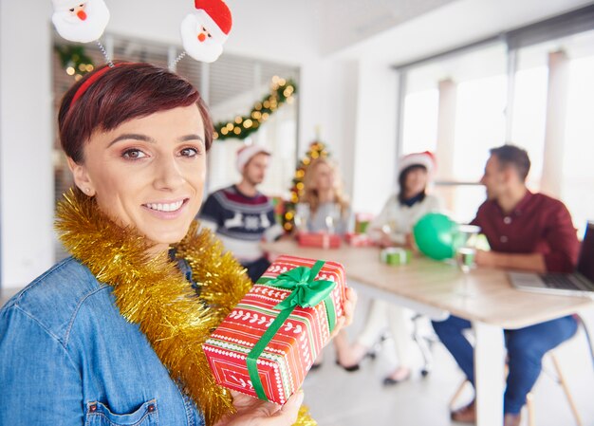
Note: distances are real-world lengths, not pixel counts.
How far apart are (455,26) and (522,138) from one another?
4.58 feet

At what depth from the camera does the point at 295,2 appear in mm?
5238

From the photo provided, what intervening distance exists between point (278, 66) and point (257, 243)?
330 centimetres

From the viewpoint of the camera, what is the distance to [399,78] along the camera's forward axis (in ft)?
19.7

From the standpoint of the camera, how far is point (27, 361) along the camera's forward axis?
1.89 feet

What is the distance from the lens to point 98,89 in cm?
69

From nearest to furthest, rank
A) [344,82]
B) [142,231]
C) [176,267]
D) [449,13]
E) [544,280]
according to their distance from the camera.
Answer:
[142,231] → [176,267] → [544,280] → [449,13] → [344,82]

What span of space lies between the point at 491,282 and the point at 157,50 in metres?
4.37

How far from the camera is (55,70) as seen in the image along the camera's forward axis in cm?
422

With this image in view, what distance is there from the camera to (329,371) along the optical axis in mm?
2689

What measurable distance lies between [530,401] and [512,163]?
46.2 inches

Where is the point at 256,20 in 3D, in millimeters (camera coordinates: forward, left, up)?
(5074, 498, 2377)

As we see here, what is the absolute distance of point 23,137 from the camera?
401 centimetres

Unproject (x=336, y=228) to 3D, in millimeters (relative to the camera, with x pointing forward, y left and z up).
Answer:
(3385, -324, -125)

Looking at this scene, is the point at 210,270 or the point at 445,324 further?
the point at 445,324

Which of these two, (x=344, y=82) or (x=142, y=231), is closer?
(x=142, y=231)

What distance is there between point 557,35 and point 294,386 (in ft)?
15.1

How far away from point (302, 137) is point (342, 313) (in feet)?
16.2

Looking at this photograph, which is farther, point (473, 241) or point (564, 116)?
point (564, 116)

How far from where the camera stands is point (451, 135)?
5.84m

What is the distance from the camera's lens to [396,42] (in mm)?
4969

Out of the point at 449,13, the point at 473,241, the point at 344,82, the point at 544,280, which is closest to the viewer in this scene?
the point at 544,280

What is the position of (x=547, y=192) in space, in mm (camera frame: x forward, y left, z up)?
(4480, -2724, 227)
